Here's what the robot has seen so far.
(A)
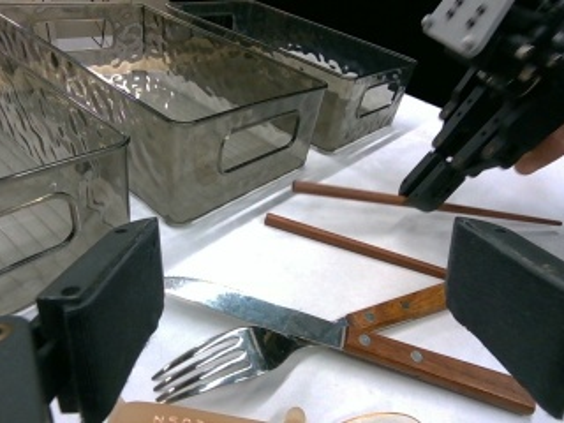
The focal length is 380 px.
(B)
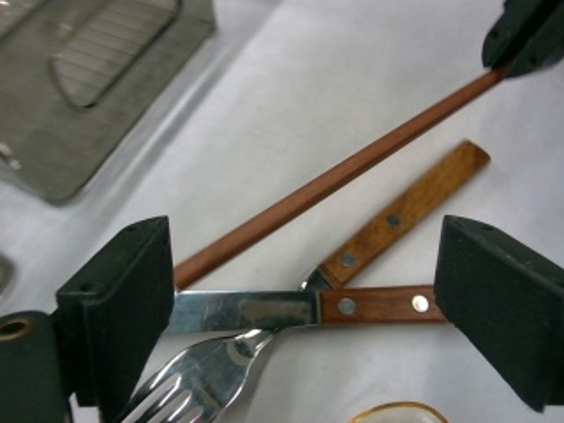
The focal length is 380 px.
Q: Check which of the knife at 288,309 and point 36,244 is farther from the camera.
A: point 36,244
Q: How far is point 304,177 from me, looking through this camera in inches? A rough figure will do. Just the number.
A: 7
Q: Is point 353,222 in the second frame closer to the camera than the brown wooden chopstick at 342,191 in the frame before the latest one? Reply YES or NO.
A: YES
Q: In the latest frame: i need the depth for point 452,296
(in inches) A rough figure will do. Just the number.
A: 4
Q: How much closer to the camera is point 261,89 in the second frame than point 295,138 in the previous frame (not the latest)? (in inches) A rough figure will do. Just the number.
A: 4
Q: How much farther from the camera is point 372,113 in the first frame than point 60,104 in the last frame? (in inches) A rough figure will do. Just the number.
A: 10
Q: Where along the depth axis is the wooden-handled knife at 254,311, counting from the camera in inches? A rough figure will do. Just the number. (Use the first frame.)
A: 8
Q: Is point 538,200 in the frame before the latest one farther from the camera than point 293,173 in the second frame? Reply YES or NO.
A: YES
